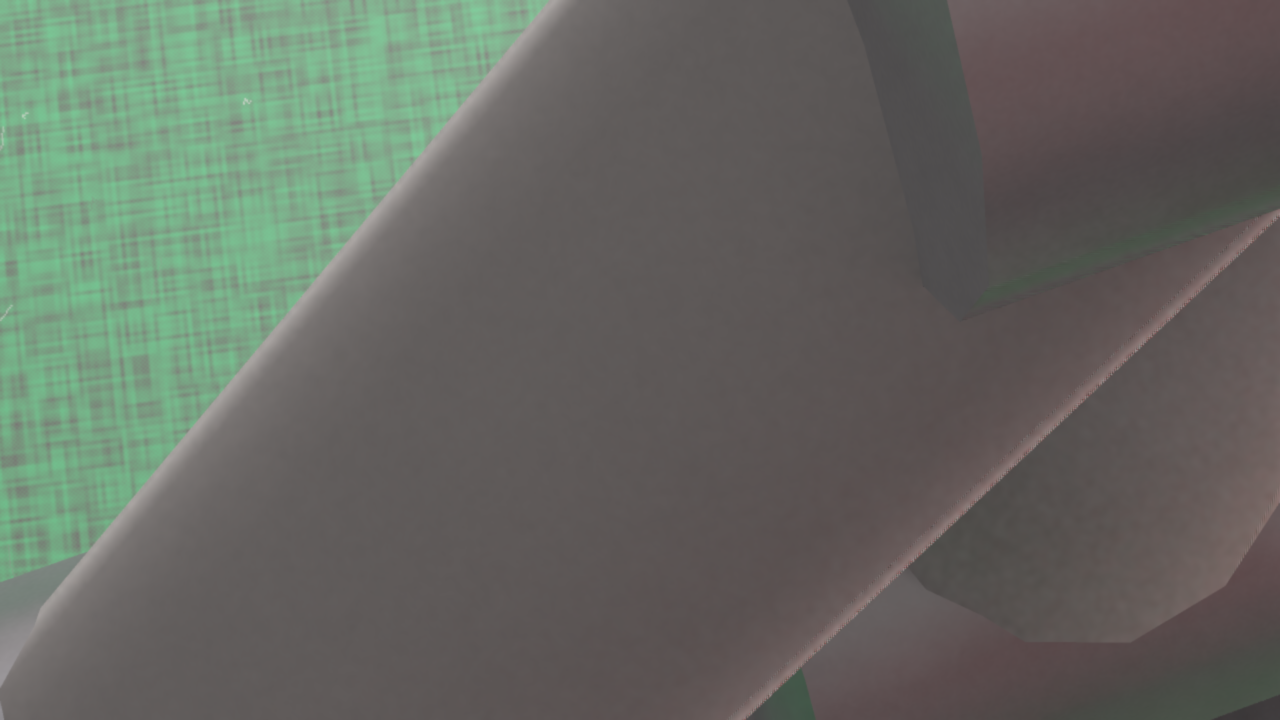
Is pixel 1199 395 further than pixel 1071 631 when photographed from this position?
No

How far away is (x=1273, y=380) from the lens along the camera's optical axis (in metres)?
0.573

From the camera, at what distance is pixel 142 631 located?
1.829 feet

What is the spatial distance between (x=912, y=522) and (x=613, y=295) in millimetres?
47

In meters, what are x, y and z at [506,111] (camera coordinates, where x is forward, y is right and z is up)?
(0.505, -0.015, 0.028)

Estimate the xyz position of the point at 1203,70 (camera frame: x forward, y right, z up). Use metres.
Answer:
(0.420, 0.053, 0.027)

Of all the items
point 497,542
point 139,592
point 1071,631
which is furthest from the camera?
point 1071,631

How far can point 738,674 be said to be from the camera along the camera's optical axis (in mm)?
530

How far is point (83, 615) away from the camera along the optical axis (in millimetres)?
574

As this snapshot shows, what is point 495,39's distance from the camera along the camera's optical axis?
873 millimetres

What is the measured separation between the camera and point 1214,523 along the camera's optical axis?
0.646 meters

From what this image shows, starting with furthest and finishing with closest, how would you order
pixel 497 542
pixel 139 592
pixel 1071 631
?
pixel 1071 631 > pixel 139 592 > pixel 497 542

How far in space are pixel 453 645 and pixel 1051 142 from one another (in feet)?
0.430

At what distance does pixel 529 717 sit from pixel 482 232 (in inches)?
2.45

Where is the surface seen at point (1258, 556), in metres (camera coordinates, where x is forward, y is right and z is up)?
(0.701, 0.097, -0.031)

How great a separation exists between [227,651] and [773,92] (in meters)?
0.119

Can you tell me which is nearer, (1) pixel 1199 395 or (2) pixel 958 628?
(1) pixel 1199 395

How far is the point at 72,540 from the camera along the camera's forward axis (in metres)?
0.839

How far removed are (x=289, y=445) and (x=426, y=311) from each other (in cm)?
3.3

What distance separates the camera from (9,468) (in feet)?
2.769

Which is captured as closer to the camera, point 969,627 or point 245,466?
point 245,466

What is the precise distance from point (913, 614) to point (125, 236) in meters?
0.229

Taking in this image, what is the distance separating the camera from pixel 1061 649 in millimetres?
700
